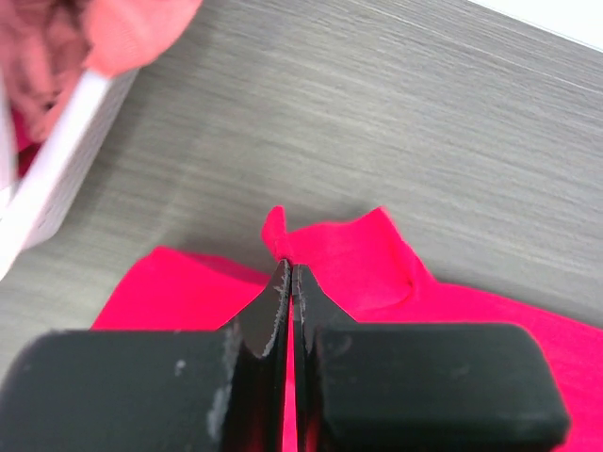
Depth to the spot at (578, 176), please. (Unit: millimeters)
Depth: 325mm.
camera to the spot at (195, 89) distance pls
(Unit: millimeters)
The depth is 292mm.
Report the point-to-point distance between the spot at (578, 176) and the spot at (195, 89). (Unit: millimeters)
Straight line: 337mm.
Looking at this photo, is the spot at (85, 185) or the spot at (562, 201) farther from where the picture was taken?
The spot at (562, 201), I'd say.
